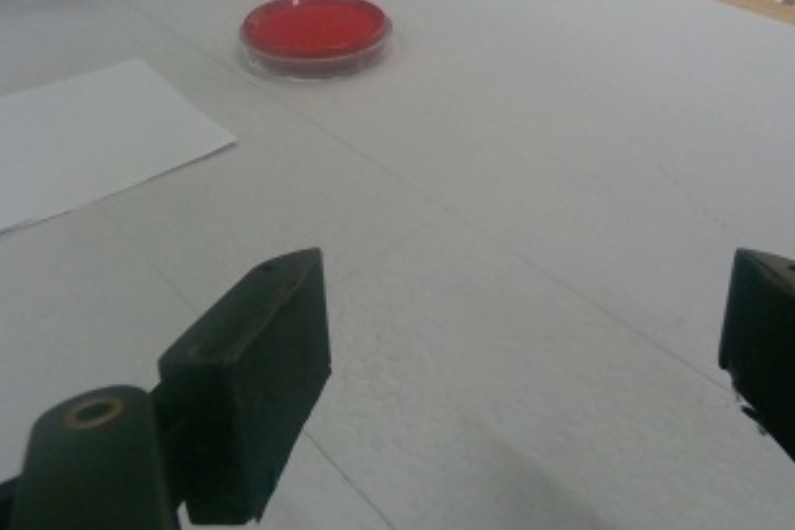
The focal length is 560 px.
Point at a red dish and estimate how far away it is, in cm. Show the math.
Position in the image: (317, 34)
Endpoints: (243, 35), (388, 35)
Apparent size = 388 - 243 = 145 px
Actual size ≈ 7.3 cm
Depth = focal length * actual size / apparent size = 560 * 7.3 / 145 = 28.2 cm
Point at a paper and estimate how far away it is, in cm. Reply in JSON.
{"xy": [42, 149], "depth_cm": 22.9}
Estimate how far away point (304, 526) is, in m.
0.130
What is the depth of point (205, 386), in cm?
6.3
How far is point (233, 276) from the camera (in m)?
0.184
